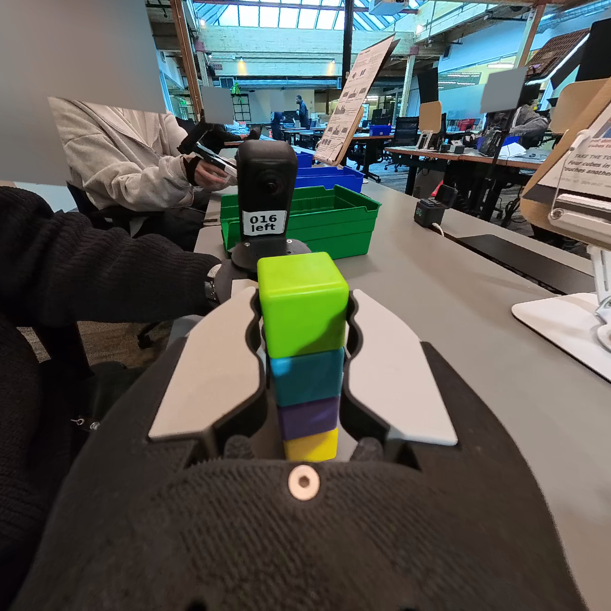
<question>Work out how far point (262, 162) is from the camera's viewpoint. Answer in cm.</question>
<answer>Estimated at 18.2 cm.</answer>
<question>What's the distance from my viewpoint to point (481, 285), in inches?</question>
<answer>I'd estimate 16.9 in.</answer>
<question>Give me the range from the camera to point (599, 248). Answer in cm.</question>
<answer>I'd estimate 26.2 cm.</answer>
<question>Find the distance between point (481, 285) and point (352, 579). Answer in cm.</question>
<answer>48.9 cm</answer>
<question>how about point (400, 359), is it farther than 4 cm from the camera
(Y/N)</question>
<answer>Y</answer>
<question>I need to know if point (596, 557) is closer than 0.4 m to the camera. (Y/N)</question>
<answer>Y</answer>
